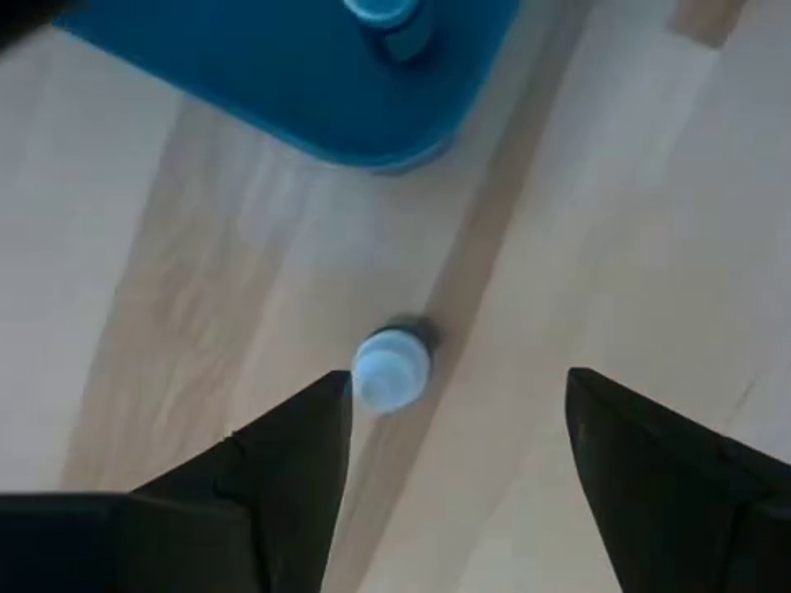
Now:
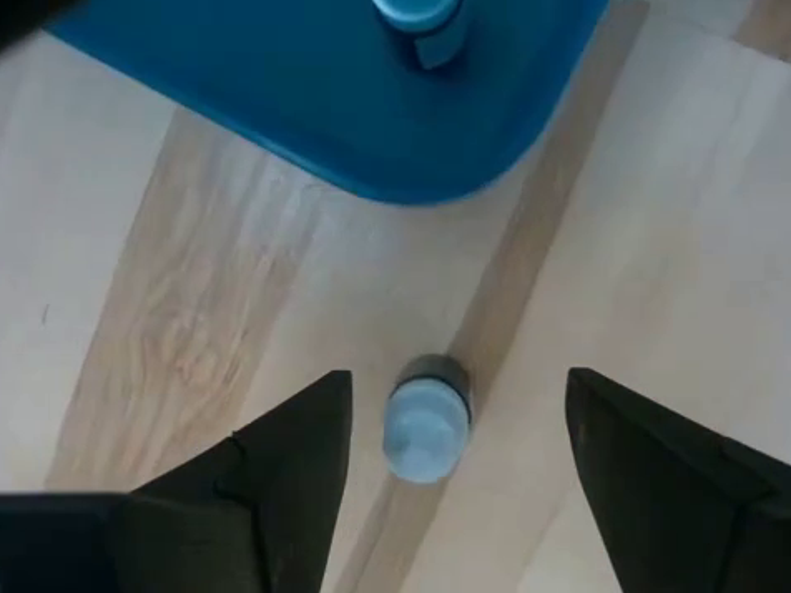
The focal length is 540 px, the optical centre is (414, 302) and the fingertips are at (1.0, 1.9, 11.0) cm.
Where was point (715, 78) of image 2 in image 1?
[651, 66]
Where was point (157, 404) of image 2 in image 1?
[168, 366]
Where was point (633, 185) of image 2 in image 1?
[583, 161]
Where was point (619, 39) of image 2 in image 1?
[566, 33]
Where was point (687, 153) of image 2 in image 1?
[629, 132]
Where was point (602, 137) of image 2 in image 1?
[554, 119]
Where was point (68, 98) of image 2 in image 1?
[86, 93]
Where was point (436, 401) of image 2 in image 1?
[405, 348]
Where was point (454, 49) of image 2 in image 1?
[421, 44]
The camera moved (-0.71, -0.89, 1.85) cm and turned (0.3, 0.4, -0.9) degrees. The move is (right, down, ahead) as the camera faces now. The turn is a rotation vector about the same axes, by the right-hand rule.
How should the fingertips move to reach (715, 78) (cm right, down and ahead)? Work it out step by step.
Same point in image 1: (651, 66)
Lens distortion: small
With the camera's turn undone = (651, 66) rotated by (-0.3, -0.4, 0.9) degrees = (650, 74)
Disparity in x = 650 - 715 = -65 px
Pixels from centre = 650 - 414 = 236 px
Depth = (focal length · move right - pixels from centre · move ahead) / disparity = (540 · (-0.71) - 236 · 1.85) / (-65) = (-383.4 - 436.6) / (-65) = -820 / (-65) = 12.6 cm
Right of the camera = (x - centre x) · depth / focal length = (715 - 414) · 12.6 / 540 = 7.0 cm
Down from the camera = (y - centre y) · depth / focal length = (78 - 302) · 12.6 / 540 = -5.2 cm
From the fingertips = (right, down, depth) - fingertips = (7.0, -5.2, 12.6) - (1.0, 1.9, 11.0) = (6.0, -7.1, 1.6) cm
Between the fingers? no
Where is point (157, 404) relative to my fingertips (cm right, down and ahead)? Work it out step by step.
Same point in image 1: (168, 366)
Lens distortion: small
With the camera's turn undone = (168, 366) rotated by (-0.3, -0.4, 0.9) degrees = (162, 365)
Disparity in y = 365 - 404 = -39 px
Pixels from centre = 365 - 302 = 63 px
Depth = (focal length · move down - pixels from centre · move ahead) / disparity = (540 · (-0.89) - 63 · 1.85) / (-39) = (-480.6 - 116.55) / (-39) = -597.15 / (-39) = 15.3 cm
Right of the camera = (x - centre x) · depth / focal length = (157 - 414) · 15.3 / 540 = -7.3 cm
Down from the camera = (y - centre y) · depth / focal length = (404 - 302) · 15.3 / 540 = 2.9 cm
From the fingertips = (right, down, depth) - fingertips = (-7.3, 2.9, 15.3) - (1.0, 1.9, 11.0) = (-8.3, 1.0, 4.3) cm
Between the fingers? no
